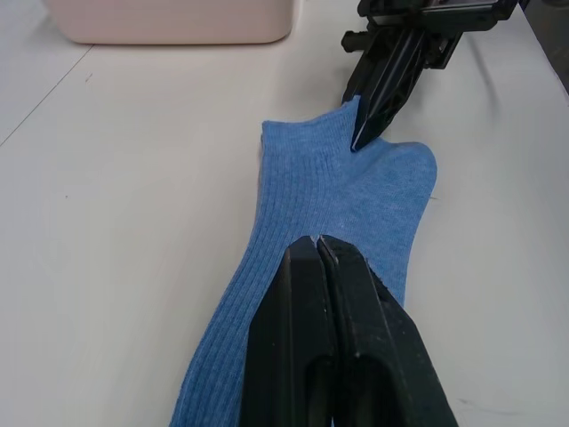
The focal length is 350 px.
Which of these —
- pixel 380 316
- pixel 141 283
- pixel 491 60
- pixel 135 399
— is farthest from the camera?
pixel 491 60

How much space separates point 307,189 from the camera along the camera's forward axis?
181mm

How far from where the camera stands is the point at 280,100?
0.254 m

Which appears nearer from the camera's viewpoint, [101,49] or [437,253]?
[437,253]

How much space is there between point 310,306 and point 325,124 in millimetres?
161

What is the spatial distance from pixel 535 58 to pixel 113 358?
351 millimetres

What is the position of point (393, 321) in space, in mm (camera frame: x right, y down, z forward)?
(20, 20, 64)

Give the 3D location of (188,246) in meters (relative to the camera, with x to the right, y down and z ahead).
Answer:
(-0.050, 0.019, 0.182)

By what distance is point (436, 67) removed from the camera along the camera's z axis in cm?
21.1

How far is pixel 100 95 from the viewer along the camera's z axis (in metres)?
0.280

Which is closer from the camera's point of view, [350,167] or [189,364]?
[189,364]

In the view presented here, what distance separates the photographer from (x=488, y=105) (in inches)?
9.44

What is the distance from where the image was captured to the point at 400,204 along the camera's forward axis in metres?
0.175

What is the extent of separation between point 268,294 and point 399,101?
0.166 m

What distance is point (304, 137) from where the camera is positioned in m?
0.206

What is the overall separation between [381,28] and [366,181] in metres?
0.095

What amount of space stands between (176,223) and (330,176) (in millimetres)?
87

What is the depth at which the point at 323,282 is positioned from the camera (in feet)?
0.228

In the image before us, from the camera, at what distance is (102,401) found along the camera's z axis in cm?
13.9

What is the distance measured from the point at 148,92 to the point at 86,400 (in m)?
0.221

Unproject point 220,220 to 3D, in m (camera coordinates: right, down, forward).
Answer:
(-0.035, 0.005, 0.190)

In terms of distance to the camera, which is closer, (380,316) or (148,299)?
(380,316)

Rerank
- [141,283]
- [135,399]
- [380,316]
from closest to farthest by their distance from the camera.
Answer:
[380,316] < [135,399] < [141,283]
